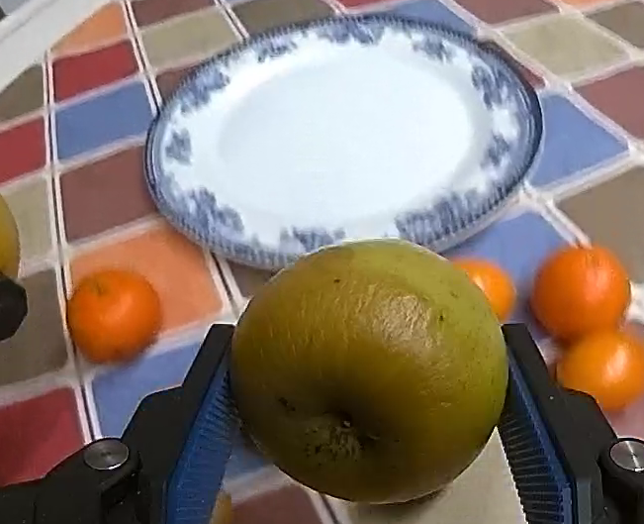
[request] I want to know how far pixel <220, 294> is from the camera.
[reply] 26.9 cm
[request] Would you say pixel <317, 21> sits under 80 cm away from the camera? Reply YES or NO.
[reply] YES
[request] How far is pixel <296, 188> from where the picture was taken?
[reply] 30.3 cm
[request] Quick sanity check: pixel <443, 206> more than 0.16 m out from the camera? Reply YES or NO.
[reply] YES
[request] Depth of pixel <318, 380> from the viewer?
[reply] 9.2 cm
